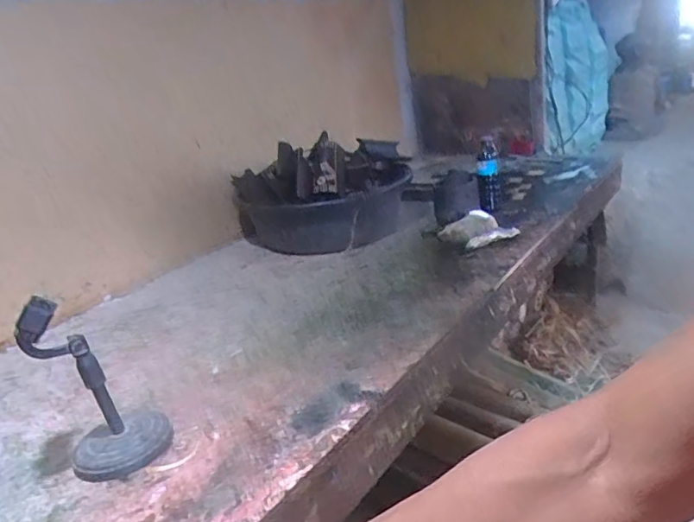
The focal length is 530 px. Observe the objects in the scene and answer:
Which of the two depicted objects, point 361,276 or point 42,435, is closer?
point 42,435

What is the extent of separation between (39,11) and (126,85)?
0.633 feet

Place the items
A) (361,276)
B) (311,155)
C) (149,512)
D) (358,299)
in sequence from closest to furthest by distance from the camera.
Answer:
(149,512), (358,299), (361,276), (311,155)

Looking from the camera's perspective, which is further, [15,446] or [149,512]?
[15,446]

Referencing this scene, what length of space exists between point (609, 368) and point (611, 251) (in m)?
0.492

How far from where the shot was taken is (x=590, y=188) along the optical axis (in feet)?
4.956

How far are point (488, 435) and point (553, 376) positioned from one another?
0.419m

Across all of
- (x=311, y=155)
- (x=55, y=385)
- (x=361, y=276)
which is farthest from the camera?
(x=311, y=155)

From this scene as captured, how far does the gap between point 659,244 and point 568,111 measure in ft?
2.909

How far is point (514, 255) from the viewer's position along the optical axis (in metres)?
1.061

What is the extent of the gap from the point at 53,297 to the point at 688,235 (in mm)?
2183

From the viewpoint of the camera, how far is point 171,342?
0.884m

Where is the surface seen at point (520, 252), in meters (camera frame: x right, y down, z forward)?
(0.347, -0.016, 1.069)

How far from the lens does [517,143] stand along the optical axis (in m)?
2.080

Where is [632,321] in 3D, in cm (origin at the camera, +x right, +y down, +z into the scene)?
(98.3, 20.7, 183.7)

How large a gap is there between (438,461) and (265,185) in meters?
0.681

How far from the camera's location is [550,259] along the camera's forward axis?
1.232 meters

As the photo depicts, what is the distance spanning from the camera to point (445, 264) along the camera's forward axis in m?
1.069

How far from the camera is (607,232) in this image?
191.3cm

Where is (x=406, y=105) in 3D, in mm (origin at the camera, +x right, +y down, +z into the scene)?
(290, -764, 2615)

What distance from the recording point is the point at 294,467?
1.821ft

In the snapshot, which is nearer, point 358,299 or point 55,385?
point 55,385

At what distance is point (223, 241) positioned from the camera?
4.591 feet
